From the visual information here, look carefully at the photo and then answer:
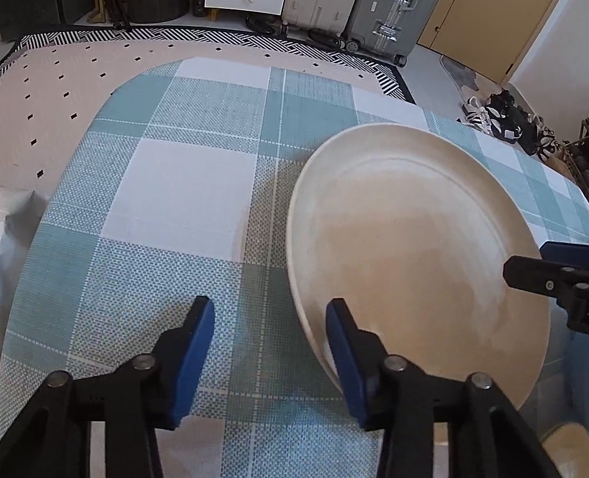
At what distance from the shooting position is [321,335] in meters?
0.135

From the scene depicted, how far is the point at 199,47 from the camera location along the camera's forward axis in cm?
118.0

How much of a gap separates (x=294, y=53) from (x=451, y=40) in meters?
1.624

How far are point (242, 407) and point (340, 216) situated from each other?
13.0 centimetres

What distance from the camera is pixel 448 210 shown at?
228 mm

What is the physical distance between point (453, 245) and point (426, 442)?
19.5 cm

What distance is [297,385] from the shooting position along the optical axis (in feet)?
0.493

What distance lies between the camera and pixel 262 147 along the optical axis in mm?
221

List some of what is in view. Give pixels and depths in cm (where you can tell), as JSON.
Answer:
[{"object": "smaller cream dish", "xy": [573, 459]}, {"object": "large cream plate", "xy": [415, 252], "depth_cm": 20.4}, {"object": "teal-and-white checked tablecloth", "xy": [180, 194], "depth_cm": 18.5}]

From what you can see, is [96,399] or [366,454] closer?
[96,399]

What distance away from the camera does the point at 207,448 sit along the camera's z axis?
12.2 centimetres

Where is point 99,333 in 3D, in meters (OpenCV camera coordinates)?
(-0.104, 0.053, 0.133)

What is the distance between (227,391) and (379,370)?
0.095 meters

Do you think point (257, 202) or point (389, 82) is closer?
point (257, 202)

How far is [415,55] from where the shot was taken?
1.711 m

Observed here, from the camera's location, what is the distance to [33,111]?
0.799m

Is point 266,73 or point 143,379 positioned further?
point 266,73

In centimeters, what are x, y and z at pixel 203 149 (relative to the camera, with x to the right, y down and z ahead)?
(-6.6, -6.6, 20.7)
